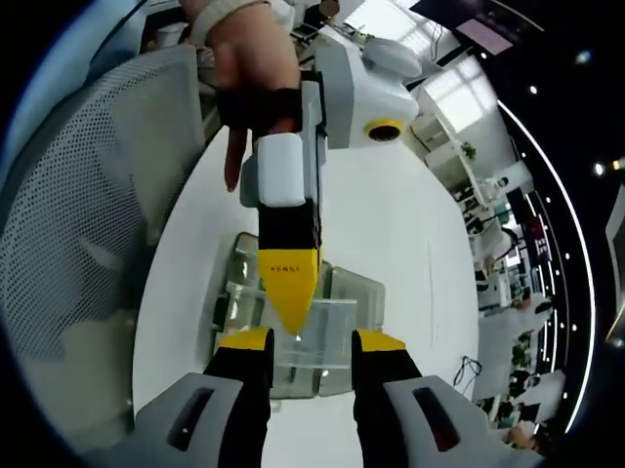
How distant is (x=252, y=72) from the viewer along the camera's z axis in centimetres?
8.7

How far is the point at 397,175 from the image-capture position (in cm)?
55.9

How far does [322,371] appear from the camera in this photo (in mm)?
190

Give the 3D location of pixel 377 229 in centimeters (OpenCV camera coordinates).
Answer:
(12.8, -1.7, 39.8)

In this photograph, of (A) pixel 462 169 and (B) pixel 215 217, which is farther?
(A) pixel 462 169

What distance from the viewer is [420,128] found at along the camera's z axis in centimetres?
360.0

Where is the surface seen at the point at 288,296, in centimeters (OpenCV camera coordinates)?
(-1.4, 3.2, 11.1)

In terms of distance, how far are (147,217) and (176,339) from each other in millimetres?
144

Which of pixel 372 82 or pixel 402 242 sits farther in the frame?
pixel 402 242

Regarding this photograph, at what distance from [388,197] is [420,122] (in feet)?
14.948

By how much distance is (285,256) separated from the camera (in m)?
0.101

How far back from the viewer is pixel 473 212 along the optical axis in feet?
9.923

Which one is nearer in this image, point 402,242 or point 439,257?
point 402,242

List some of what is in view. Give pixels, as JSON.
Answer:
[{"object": "thin clear plastic divider", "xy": [326, 334]}]

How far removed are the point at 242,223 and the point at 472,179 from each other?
378.3 centimetres

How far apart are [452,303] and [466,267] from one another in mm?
321

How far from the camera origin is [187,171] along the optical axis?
233 millimetres

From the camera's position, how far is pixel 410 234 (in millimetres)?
479
